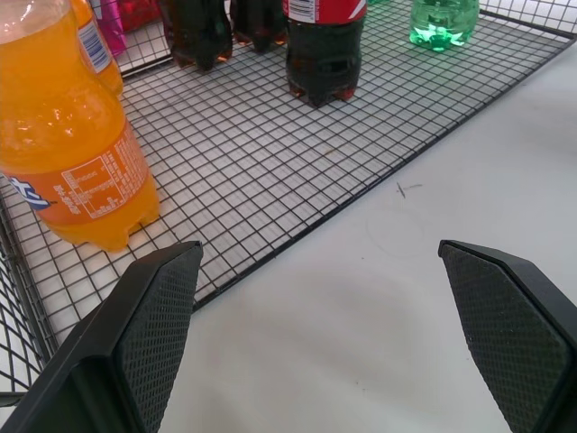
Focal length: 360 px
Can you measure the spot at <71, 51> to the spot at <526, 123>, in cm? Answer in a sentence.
The distance from the spot at <71, 51> to the spot at <526, 123> is 28.9 centimeters.
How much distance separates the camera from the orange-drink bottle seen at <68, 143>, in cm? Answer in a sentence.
Measured from the camera, the orange-drink bottle seen at <68, 143> is 15.9 centimeters away.
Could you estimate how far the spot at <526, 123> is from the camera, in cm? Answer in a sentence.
The camera is separated from the spot at <526, 123> by 25.8 centimeters.
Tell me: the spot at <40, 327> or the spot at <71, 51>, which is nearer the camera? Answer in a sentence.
Checking the spot at <40, 327> against the spot at <71, 51>, the one with less depth is the spot at <71, 51>.
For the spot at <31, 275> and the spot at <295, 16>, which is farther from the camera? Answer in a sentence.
Between the spot at <31, 275> and the spot at <295, 16>, the greater distance from the camera belongs to the spot at <295, 16>.
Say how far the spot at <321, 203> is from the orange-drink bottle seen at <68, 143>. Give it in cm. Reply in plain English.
Straight-line distance, the spot at <321, 203> to the orange-drink bottle seen at <68, 143>: 13.7 centimeters.
